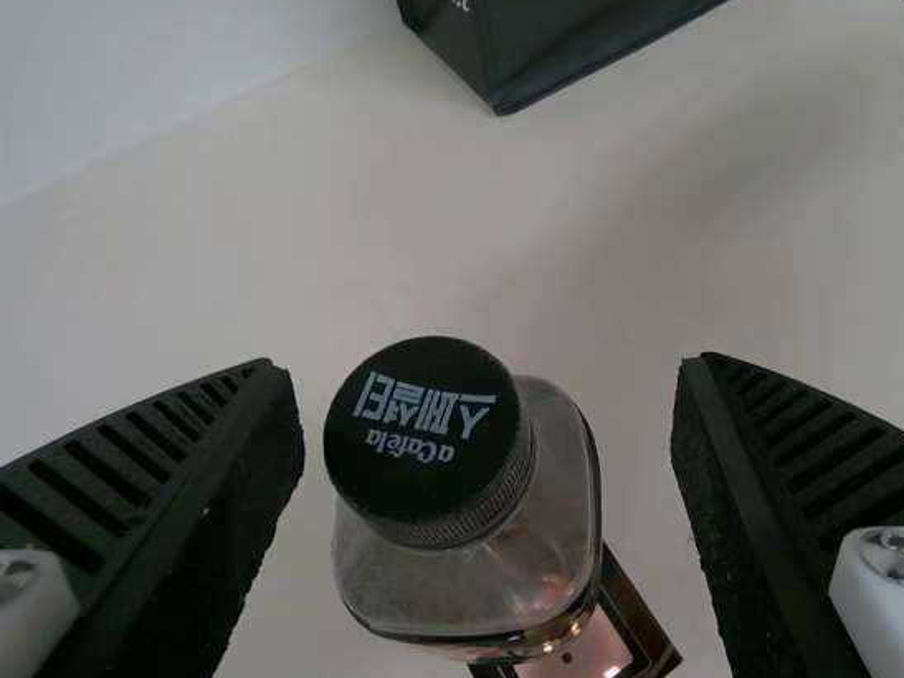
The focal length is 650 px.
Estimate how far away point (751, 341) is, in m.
0.310
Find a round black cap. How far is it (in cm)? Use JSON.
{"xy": [427, 432], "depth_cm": 12.1}
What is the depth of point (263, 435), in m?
0.104
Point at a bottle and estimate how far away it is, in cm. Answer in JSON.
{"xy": [460, 458], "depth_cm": 11.9}
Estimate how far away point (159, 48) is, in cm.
39.7
